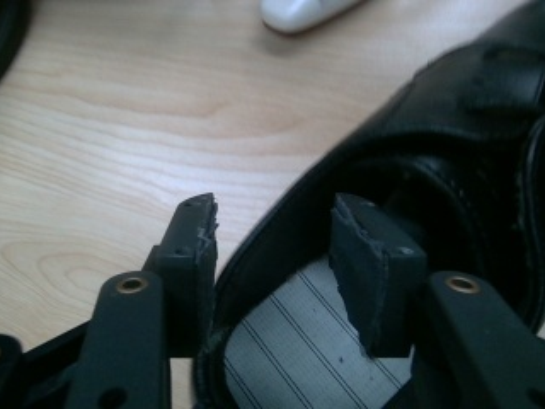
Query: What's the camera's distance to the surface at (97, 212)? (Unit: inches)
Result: Estimated at 8.6 in.
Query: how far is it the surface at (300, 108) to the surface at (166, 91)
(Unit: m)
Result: Roughly 0.092 m.
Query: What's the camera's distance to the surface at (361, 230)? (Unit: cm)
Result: I'd say 8.5 cm.
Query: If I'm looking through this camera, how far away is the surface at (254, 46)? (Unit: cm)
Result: It's roughly 24.8 cm from the lens.
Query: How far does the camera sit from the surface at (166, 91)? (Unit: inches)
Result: Roughly 9.6 in.
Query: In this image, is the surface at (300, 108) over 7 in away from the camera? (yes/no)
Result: Yes.
